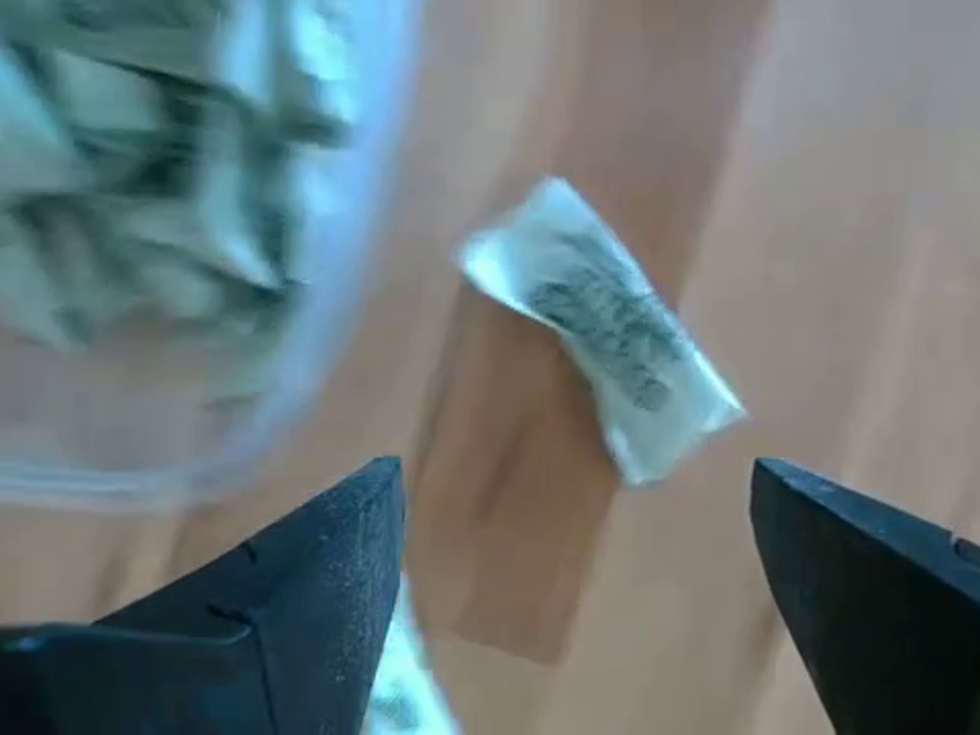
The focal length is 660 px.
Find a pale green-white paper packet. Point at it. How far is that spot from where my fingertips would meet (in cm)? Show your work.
Where the fingertips would meet: pixel (587, 482), depth ≈ 10.9 cm
Pale green-white paper packet: pixel (548, 262), depth ≈ 13.6 cm
Ahead = object depth - fingertip depth = 13.6 - 10.9 = 2.7 cm
Right of the fingertips ≈ -0.5 cm
Down from the fingertips ≈ -4.1 cm
Distance = sqrt(ahead^2 + right^2 + down^2) = sqrt(2.7^2 + (-0.5)^2 + (-4.1)^2) = 4.9 cm
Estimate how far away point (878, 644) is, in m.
0.07
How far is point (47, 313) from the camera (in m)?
0.12
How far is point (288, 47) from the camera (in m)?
0.11
